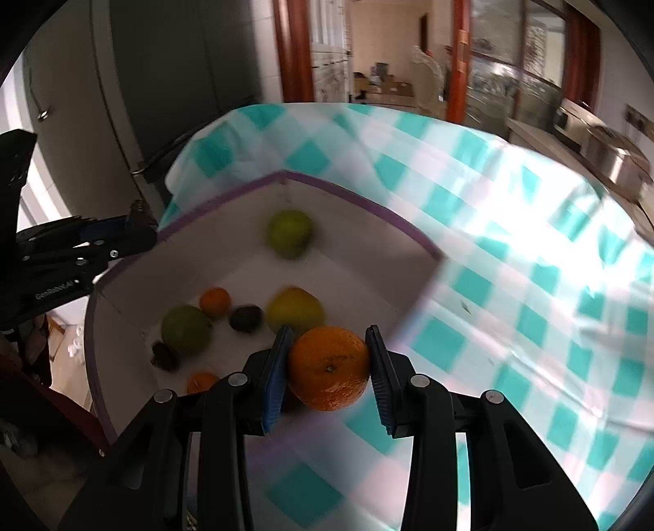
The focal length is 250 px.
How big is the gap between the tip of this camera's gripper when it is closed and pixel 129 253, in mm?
150

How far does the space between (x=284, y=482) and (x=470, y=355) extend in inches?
9.64

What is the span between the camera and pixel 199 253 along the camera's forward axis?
30.1 centimetres

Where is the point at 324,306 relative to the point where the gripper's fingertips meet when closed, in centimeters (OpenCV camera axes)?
(-0.6, 0.7, 17.8)

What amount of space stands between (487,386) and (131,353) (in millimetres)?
420

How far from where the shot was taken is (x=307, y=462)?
0.620ft

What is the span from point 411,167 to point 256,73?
0.891 meters

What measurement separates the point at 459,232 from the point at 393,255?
199 millimetres

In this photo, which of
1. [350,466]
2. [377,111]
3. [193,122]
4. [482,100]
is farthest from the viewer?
[482,100]

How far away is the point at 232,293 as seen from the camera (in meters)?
0.328

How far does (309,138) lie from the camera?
342mm

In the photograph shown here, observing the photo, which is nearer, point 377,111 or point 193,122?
point 377,111

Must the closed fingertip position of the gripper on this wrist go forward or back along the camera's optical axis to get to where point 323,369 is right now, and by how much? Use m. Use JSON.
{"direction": "back", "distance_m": 0.037}

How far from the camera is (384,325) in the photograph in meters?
0.285

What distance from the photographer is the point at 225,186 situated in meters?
0.313

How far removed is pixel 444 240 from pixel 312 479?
1.235 ft

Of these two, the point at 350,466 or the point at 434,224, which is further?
the point at 434,224

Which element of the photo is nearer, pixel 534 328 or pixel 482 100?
pixel 534 328

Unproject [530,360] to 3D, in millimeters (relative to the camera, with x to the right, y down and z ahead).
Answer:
(260, 115, 231)

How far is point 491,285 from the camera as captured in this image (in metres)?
0.314

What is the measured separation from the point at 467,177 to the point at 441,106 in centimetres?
182.5

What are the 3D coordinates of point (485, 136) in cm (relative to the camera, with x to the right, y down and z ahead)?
(25.0, -21.6, 30.2)

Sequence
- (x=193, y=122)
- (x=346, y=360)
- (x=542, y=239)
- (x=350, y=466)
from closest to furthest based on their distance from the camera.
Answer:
(x=346, y=360) → (x=350, y=466) → (x=542, y=239) → (x=193, y=122)

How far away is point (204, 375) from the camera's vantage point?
0.220 m

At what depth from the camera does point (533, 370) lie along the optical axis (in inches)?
8.71

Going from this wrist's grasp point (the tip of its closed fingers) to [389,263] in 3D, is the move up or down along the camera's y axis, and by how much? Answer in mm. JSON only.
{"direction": "up", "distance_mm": 46}

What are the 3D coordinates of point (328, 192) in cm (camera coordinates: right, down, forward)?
(0.0, -9.4, 29.1)
